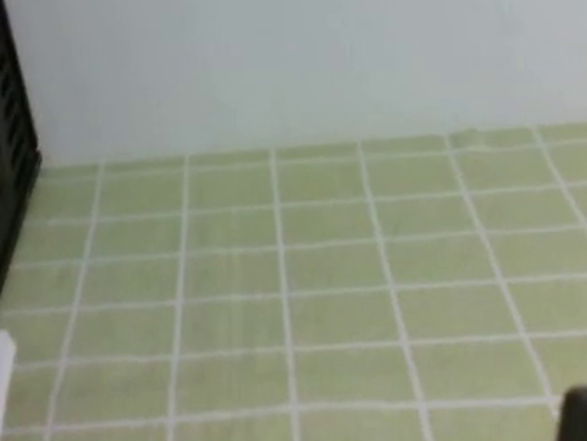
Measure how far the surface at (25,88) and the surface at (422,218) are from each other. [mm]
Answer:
I get 224 mm.
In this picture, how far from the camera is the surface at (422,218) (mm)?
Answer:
Approximately 525 mm.
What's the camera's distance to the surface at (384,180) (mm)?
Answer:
The depth is 557 mm.
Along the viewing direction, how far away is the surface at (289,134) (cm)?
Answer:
59.1 cm, roughly.
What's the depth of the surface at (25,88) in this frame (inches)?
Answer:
Around 22.3 in.
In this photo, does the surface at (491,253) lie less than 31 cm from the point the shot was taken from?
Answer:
No.
